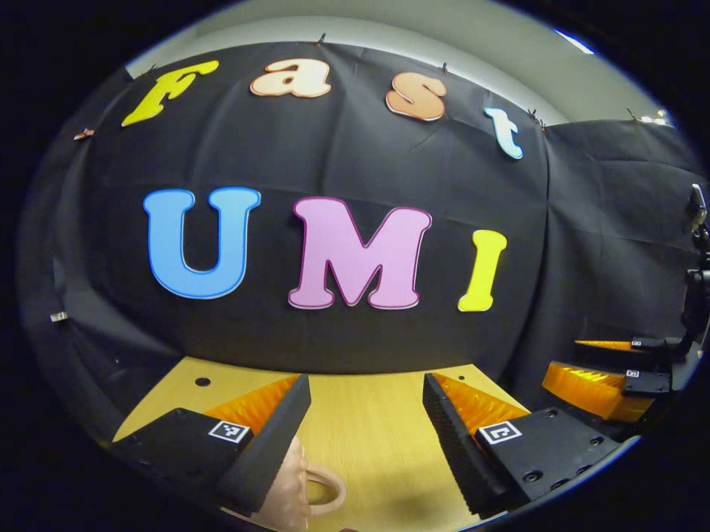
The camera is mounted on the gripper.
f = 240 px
If I'm looking through this camera, how far away is pixel (325, 267)? The picture puts pixel (325, 267) at a depth of 0.613 meters.
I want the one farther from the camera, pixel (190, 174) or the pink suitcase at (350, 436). This image doesn't seem to have a pink suitcase in it.
Locate the wooden table with one point. (369, 443)
